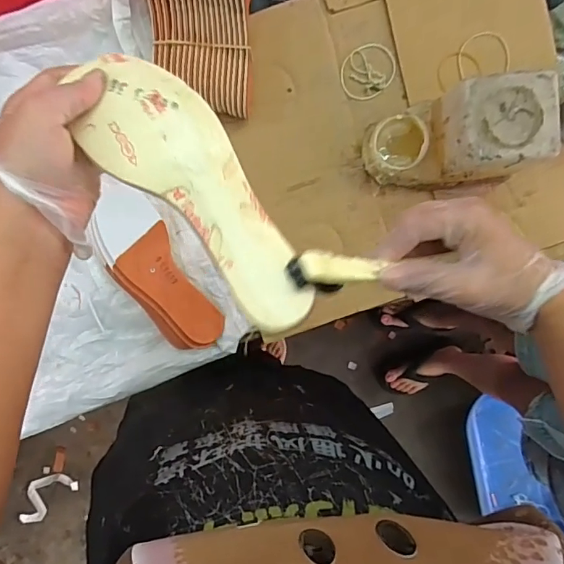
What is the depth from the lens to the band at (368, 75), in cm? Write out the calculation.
Edges: (367, 43), (367, 101)
Actual size parallel to the image plane ~ 7.8 cm
Apparent size = 101 - 43 = 58 px
Focal length ~ 480 px
Depth = focal length * actual size / apparent size = 480 * 7.8 / 58 = 64.6 cm
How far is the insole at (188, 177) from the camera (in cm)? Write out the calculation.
Edges: (69, 72), (307, 317)
Actual size parallel to the image plane ~ 23.0 cm
Apparent size = sqrt((307 - 69)**2 + (317 - 72)**2) = 342 px
Depth = focal length * actual size / apparent size = 480 * 23.0 / 342 = 32.3 cm
